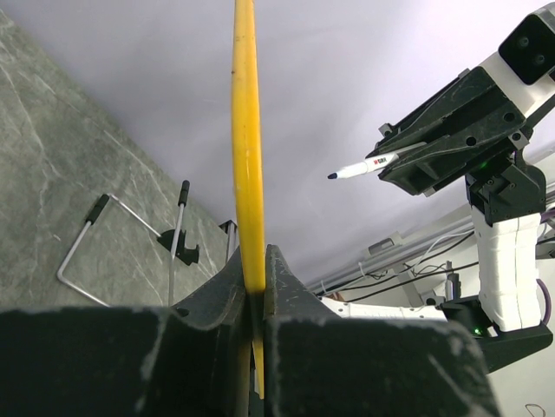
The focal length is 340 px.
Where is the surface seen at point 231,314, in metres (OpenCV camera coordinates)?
(-0.010, 0.024, 0.078)

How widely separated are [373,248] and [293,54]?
51.2cm

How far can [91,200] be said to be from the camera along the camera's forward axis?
1.445 feet

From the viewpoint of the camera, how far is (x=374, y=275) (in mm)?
837

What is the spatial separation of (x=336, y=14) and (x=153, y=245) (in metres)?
0.451

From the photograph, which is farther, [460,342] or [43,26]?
[43,26]

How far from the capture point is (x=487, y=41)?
0.571 meters

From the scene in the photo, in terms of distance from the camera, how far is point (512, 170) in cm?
34.7

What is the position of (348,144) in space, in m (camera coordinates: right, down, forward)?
(0.142, -0.130, 0.671)

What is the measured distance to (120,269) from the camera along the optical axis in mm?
428

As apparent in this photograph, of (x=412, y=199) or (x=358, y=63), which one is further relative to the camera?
(x=412, y=199)

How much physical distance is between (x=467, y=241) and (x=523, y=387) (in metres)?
0.534

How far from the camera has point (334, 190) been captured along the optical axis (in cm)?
74.0

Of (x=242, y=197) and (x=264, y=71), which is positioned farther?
(x=264, y=71)

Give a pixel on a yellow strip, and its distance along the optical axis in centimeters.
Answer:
[247,156], 7.2 centimeters

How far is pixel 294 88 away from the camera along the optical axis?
0.591 meters

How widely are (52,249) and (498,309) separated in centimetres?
54.8

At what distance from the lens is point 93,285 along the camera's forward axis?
38.2 cm
